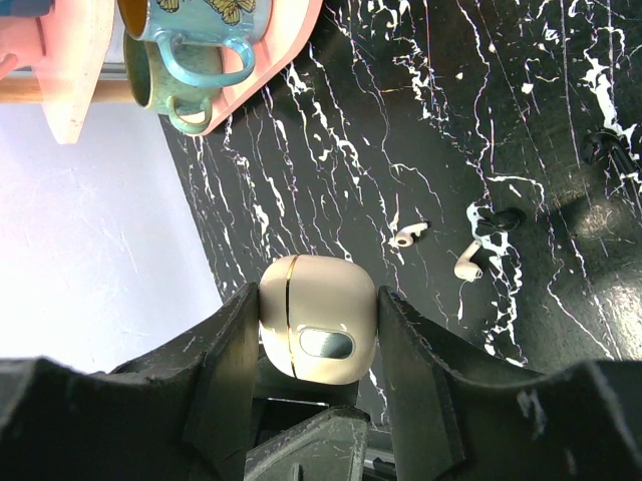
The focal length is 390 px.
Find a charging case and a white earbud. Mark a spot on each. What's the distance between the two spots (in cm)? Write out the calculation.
Charging case: pixel (317, 300), depth ≈ 13.7 cm
White earbud: pixel (466, 270), depth ≈ 29.5 cm
Offset in the image plane ≈ 10.9 cm
Depth offset = 29.5 - 13.7 = 15.8 cm
Distance = √(offset in the image plane² + depth offset²) = √(10.9² + 15.8²) = 19.2 cm
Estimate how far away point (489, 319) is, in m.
0.30
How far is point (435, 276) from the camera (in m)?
0.33
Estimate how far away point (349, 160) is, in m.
0.38
